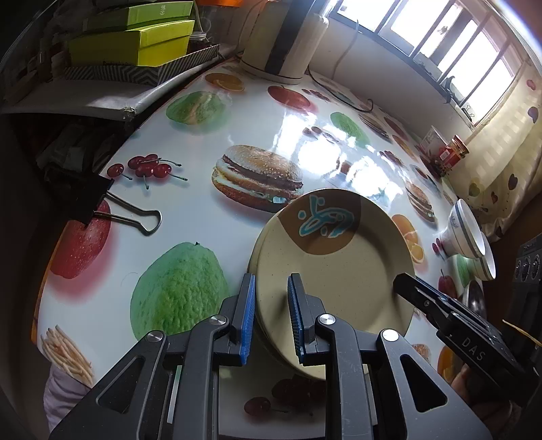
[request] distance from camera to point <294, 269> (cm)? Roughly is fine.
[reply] 14 cm.
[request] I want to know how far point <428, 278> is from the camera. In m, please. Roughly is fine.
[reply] 0.23 m.
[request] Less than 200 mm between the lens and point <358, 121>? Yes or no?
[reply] No.
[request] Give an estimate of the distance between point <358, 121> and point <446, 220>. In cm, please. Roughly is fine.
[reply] 30 cm.
